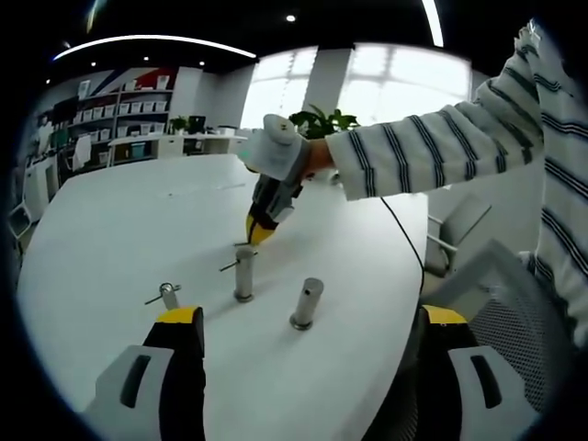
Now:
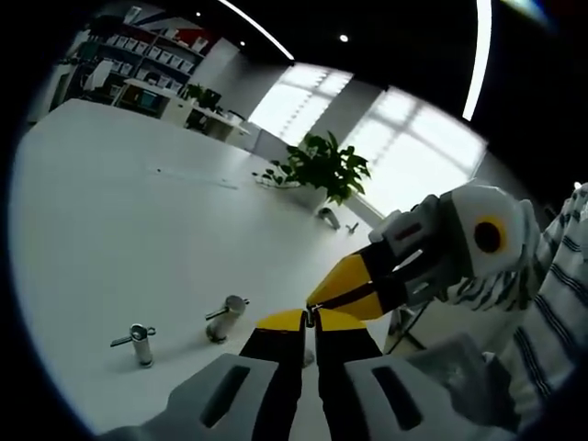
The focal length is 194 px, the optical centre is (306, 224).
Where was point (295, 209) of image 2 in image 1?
[306, 184]
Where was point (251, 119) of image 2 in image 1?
[242, 126]
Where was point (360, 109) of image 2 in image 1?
[339, 75]
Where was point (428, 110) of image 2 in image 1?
[402, 51]
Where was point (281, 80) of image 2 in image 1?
[254, 79]
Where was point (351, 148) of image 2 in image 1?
[337, 111]
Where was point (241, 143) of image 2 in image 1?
[241, 149]
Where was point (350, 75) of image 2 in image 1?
[315, 48]
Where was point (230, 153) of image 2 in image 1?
[231, 160]
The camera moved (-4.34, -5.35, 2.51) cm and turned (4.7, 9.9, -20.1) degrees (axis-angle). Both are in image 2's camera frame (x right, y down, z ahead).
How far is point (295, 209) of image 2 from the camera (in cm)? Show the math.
Match in image 1: (306, 184)
Lens distortion: small
With the camera's turn undone = (306, 184) rotated by (-4.7, -9.9, 20.1) degrees = (284, 196)
Parallax in y = 196 - 209 = -13 px
Pixels from centre = 196 - 224 = -28 px
Depth = (focal length · move down - pixels from centre · move ahead) / parallax = (194 · (-5.35) - (-28) · 2.51) / (-13) = (-1037.9 - (-70.28)) / (-13) = -967.62 / (-13) = 74.4 cm
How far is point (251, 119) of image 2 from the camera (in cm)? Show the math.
Match in image 1: (242, 126)
Lens distortion: too large to triangulate
Depth ≈ 378.1 cm
